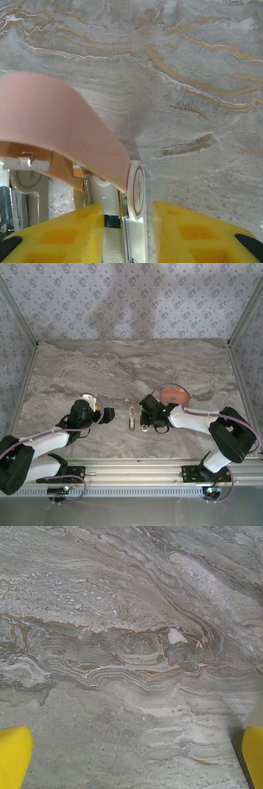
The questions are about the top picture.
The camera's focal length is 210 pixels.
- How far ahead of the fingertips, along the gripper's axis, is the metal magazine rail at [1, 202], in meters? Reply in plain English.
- To be level with the metal magazine rail at [1, 202], the gripper must still advance 0.014 m.
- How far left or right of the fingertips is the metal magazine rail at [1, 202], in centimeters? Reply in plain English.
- The side-to-side move that centers the gripper on the metal magazine rail at [1, 202] is 6.5 cm to the left.
